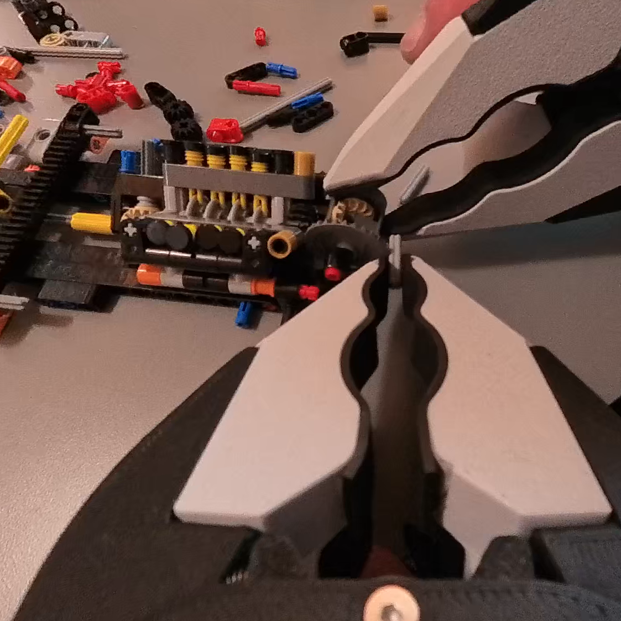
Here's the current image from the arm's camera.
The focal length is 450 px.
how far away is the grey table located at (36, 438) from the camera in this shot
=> 0.160 metres
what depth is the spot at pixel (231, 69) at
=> 0.251 metres
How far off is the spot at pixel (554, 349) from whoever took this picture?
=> 0.143 metres
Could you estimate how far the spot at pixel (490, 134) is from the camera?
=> 0.198 metres
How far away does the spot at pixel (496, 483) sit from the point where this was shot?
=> 0.063 metres
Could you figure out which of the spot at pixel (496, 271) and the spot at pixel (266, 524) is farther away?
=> the spot at pixel (496, 271)
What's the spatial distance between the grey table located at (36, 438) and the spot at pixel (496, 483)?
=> 0.148 metres
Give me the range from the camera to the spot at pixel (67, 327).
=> 0.180 metres
